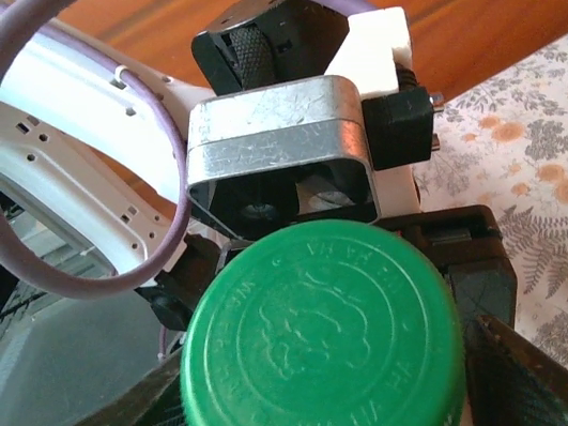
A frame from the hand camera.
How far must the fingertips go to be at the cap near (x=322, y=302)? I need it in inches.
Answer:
~1.1 inches.
